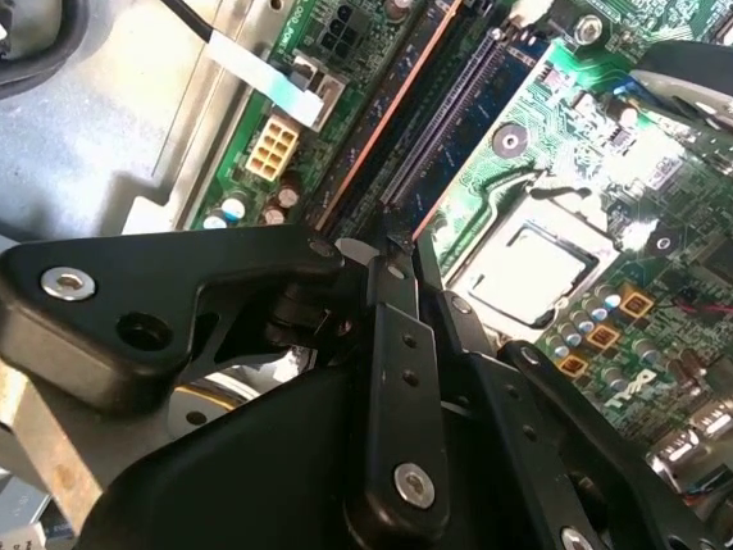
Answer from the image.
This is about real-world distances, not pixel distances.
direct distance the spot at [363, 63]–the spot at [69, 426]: 5 inches.
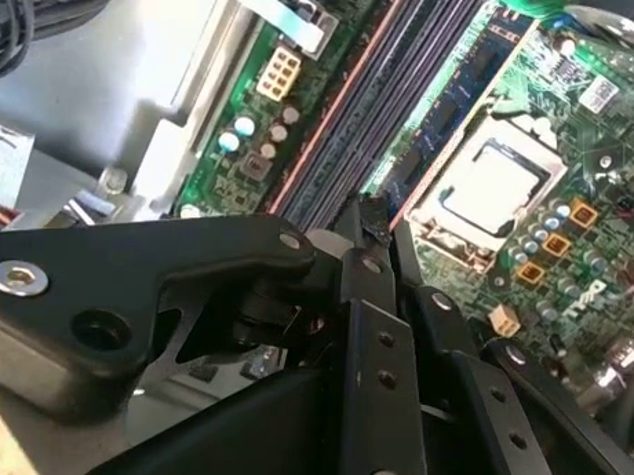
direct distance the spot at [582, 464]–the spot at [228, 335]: 3 inches.
